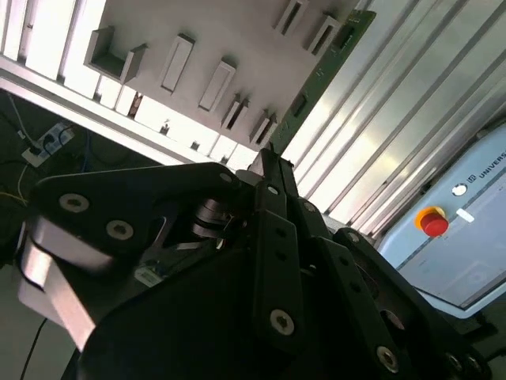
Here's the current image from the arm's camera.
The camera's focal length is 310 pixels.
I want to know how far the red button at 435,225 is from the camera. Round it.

15 in

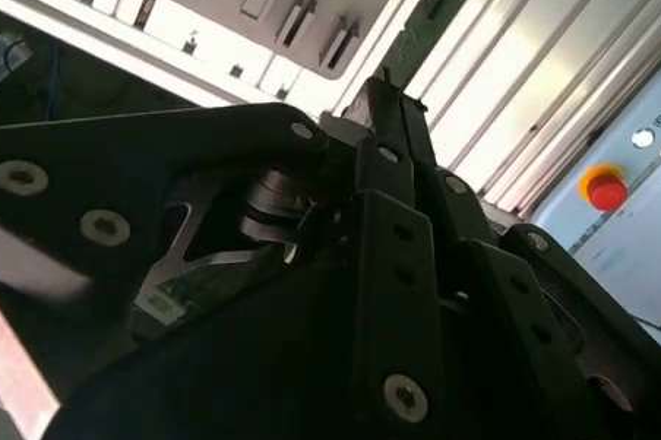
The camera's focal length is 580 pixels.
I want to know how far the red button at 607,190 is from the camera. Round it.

18 in

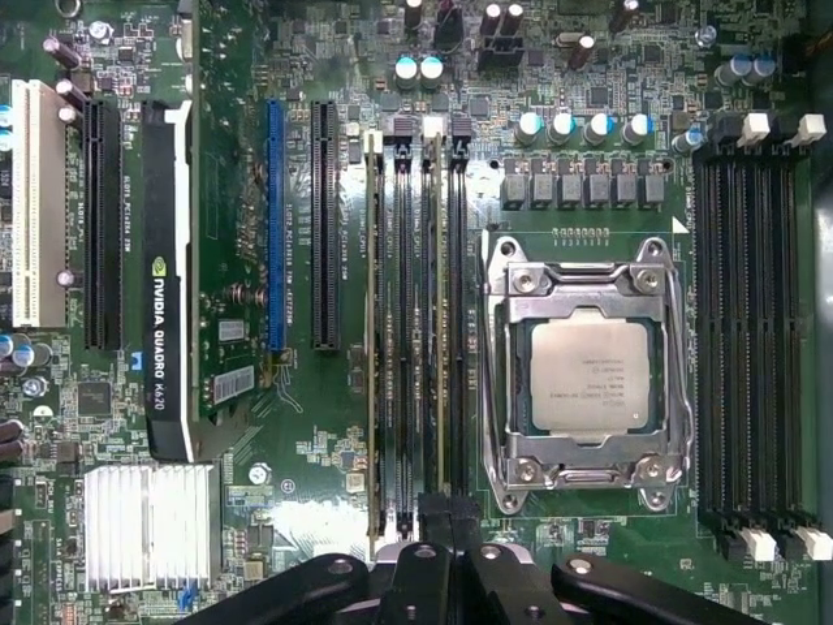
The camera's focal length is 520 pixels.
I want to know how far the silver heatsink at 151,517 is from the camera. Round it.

7 in

